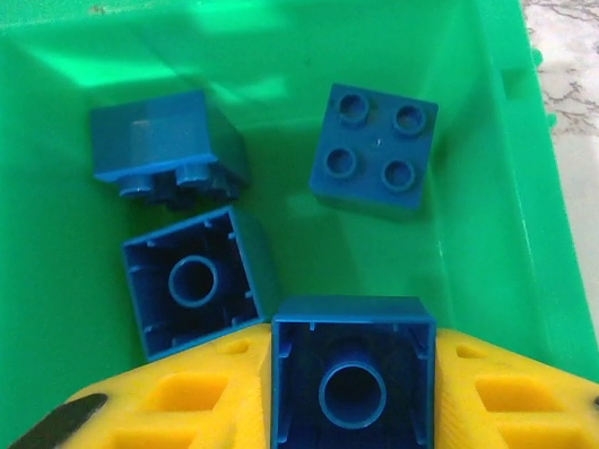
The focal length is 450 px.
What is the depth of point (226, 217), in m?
0.12
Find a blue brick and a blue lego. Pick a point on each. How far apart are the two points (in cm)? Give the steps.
Blue brick: at (167, 149), depth ≈ 11.9 cm
Blue lego: at (200, 274), depth ≈ 12.7 cm
Offset across the image ≈ 3.6 cm
Depth offset = 12.7 - 11.9 = 0.8 cm
Straight-line distance = √(offset across the image² + depth offset²) = √(3.6² + 0.8²) = 3.7 cm
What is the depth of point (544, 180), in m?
0.09
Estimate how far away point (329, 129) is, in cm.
12.6
